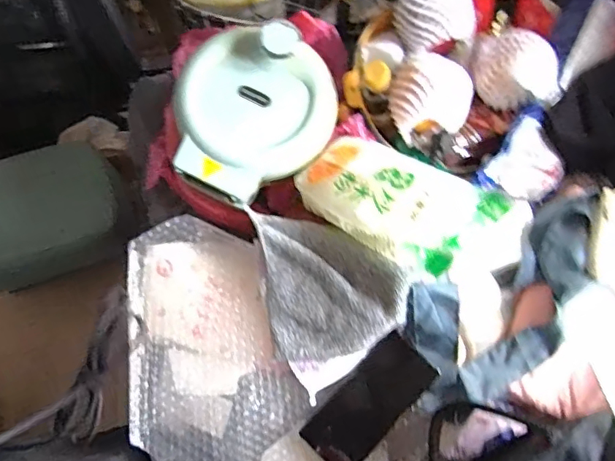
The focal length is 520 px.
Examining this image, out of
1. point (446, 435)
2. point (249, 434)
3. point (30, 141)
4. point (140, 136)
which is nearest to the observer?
point (446, 435)

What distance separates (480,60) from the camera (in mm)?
656

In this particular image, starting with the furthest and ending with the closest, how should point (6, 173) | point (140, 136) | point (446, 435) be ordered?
point (6, 173), point (140, 136), point (446, 435)

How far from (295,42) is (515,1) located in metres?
0.312

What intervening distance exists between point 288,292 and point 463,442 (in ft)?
0.798

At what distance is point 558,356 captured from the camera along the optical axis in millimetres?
589

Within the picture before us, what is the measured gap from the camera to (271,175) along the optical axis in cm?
61.7

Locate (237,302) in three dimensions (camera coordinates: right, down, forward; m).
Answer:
(-0.082, 0.085, 0.612)

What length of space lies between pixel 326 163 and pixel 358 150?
0.041 metres

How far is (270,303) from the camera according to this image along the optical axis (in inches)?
23.26

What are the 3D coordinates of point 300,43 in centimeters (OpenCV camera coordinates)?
(-0.8, -22.1, 61.5)

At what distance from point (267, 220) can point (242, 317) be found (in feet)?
0.386

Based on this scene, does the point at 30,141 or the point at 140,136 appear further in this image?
the point at 30,141

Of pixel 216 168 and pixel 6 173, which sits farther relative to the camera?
pixel 6 173

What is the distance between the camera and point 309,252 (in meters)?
0.581

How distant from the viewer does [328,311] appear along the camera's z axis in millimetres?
571

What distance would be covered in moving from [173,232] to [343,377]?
26.4cm

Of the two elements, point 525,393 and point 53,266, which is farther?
point 53,266

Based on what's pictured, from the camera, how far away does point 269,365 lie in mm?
604

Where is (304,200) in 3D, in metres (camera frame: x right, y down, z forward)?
(-0.003, -0.036, 0.617)

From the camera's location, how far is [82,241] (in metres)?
0.986

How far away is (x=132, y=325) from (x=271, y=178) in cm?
24.0

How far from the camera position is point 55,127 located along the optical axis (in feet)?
3.565
